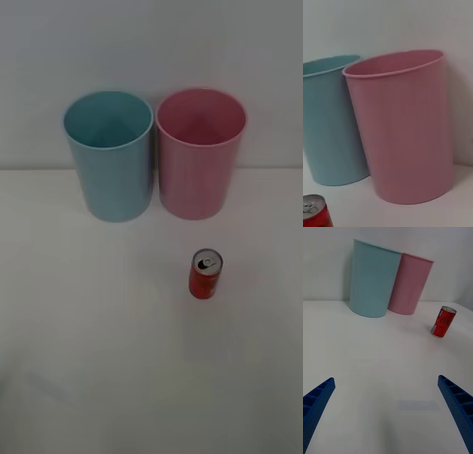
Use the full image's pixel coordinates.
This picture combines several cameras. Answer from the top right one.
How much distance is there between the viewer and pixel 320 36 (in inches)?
28.43

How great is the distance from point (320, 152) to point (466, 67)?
0.306 m

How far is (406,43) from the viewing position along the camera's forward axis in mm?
603

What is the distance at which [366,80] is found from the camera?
46.7 centimetres

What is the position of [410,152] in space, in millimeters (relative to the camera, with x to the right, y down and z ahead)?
(34, 61, 501)

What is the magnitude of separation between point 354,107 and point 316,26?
27.8cm

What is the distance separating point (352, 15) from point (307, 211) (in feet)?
1.340

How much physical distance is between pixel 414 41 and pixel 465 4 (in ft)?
0.363

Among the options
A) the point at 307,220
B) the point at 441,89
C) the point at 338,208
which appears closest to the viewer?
the point at 307,220

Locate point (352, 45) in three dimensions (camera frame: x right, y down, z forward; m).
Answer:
(-0.072, -0.137, 0.678)

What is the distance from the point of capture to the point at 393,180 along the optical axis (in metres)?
0.527

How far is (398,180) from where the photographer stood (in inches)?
20.57

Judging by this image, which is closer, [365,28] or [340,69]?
[340,69]

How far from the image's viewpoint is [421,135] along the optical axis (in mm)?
494

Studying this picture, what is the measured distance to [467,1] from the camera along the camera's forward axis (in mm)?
515

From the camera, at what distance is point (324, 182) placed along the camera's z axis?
0.639m

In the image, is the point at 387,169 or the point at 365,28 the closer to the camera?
the point at 387,169
